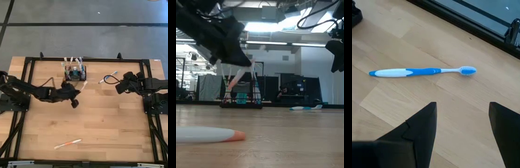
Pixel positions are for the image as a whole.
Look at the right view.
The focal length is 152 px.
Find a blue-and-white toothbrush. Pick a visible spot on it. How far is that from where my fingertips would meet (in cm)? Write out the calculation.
Where the fingertips would meet: at (465, 108), depth ≈ 10.9 cm
Blue-and-white toothbrush: at (420, 71), depth ≈ 25.8 cm
Ahead = object depth − fingertip depth = 25.8 − 10.9 = 14.9 cm
Right of the fingertips ≈ -6.1 cm
Down from the fingertips ≈ -3.8 cm
Distance = √(ahead² + right² + down²) = √(14.9² + (-6.1)² + (-3.8)²) = 16.5 cm
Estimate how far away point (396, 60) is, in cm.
27.0
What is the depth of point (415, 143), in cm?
5.8
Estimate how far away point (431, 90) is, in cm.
25.5
